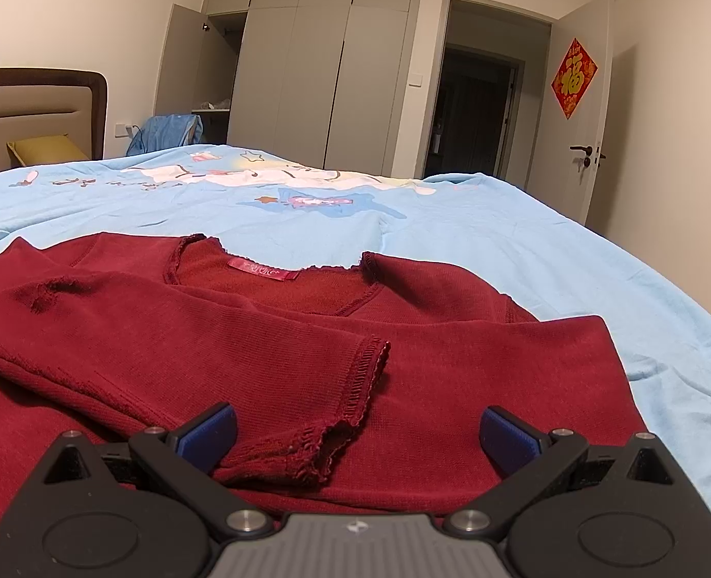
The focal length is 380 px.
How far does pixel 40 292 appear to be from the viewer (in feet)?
0.552

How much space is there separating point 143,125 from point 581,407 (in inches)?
119.20

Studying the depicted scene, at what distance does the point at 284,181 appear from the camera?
1.030 metres

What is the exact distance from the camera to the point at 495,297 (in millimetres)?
223

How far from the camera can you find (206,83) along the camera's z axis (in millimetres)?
2825

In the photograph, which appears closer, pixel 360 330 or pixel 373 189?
pixel 360 330

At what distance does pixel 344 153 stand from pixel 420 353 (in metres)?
2.694

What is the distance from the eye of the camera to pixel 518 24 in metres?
2.324

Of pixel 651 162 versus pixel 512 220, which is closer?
pixel 512 220

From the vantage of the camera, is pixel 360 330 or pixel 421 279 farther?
pixel 421 279

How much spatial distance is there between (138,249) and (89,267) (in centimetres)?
4.7

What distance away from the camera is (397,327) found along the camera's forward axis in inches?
7.61

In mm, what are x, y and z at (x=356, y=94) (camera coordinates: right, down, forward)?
(3, -1416, 2504)

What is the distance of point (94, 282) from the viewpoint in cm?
18.7

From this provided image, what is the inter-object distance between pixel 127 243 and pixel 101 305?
0.138m

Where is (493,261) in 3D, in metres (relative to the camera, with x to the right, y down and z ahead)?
(0.147, -0.031, 0.389)

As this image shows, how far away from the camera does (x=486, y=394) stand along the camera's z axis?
0.151 metres

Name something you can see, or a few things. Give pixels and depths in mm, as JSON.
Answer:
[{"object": "sleeve cuff", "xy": [355, 404], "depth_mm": 137}, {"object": "neck label", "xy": [265, 271], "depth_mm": 281}]
